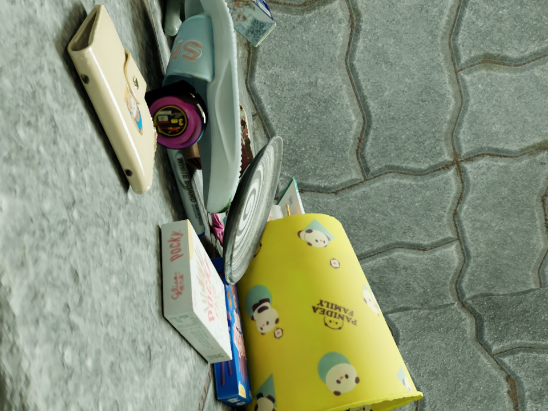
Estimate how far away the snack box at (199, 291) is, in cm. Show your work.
Opposite edges: (187, 219), (203, 357)
True size: about 13.1 cm
Size in the image = sqrt((203 - 187)^2 + (357 - 219)^2) = 139 px
Focal length: about 520 px
Distance from the camera = focal length * true size / size in the image = 520 * 13.1 / 139 = 49.0 cm
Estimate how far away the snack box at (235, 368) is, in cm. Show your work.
Opposite edges: (219, 257), (235, 406)
True size: about 17.4 cm
Size in the image = sqrt((235 - 219)^2 + (406 - 257)^2) = 150 px
Distance from the camera = focal length * true size / size in the image = 520 * 17.4 / 150 = 60.3 cm
